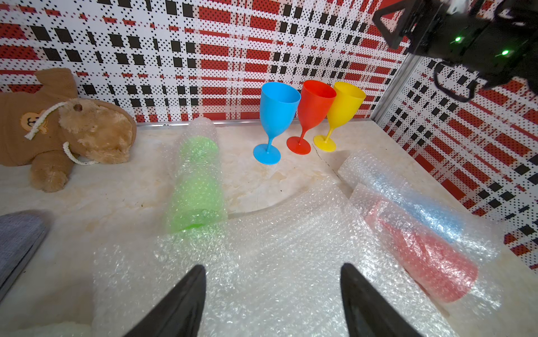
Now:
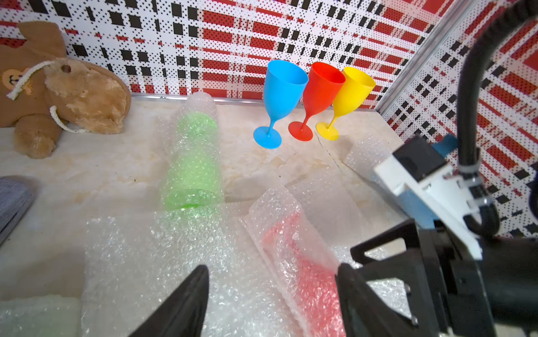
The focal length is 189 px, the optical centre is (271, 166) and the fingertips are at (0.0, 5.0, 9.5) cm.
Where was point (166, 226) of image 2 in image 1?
[169, 248]
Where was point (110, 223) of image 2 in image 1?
[116, 251]
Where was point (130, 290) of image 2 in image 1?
[138, 314]
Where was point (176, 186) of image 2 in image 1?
[181, 208]
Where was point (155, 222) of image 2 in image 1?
[158, 246]
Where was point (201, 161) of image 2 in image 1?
[204, 182]
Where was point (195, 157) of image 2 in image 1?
[198, 179]
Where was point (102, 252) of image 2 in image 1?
[109, 279]
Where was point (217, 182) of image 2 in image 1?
[220, 201]
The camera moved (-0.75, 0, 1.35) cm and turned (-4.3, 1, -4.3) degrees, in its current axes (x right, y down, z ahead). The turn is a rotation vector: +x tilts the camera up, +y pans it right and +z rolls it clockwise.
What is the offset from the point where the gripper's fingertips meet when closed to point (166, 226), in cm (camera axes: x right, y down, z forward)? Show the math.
In image 1: (169, 248)
Lens distortion: small
With the camera's turn undone = (169, 248) rotated by (4.3, -1, 4.3) degrees = (162, 225)
Shift in x = 162 - 166 = -4 px, too small to triangulate
Depth by eye ≈ 22.0 cm
Right of the camera ≈ -12.2 cm
Down from the camera ≈ 6.5 cm
Offset = (right, down, depth) - fingertips = (-12.2, 6.5, 22.0) - (0.0, 5.0, 9.5) = (-12.2, 1.5, 12.5) cm
Between the fingers? no
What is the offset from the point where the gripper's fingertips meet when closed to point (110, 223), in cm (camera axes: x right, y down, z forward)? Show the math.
In image 1: (116, 251)
Lens distortion: small
With the camera's turn undone = (116, 251) rotated by (4.3, -1, 4.3) degrees = (110, 224)
Shift in y = 224 - 223 = 1 px, too small to triangulate
Depth by eye ≈ 18.5 cm
Right of the camera ≈ -15.8 cm
Down from the camera ≈ 5.2 cm
Offset = (right, down, depth) - fingertips = (-15.8, 5.2, 18.5) - (0.0, 5.0, 9.5) = (-15.8, 0.2, 9.0) cm
Between the fingers? no
